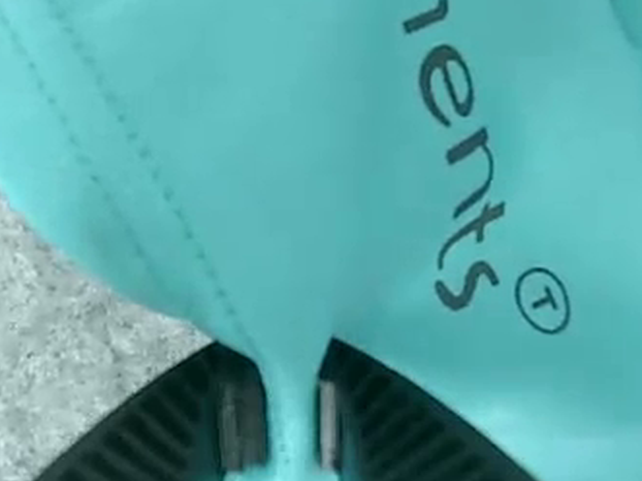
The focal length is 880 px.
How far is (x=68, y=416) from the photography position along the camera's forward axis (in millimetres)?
218

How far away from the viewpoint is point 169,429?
108mm

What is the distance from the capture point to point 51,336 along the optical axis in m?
0.20

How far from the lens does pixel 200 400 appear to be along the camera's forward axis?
11.4cm

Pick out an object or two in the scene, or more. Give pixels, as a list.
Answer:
- teal shirt [392,39]

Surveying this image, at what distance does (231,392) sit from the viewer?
11.8 centimetres

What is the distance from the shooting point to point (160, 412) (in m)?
0.11

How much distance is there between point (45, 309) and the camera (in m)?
0.20

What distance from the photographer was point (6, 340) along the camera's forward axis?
0.20 meters
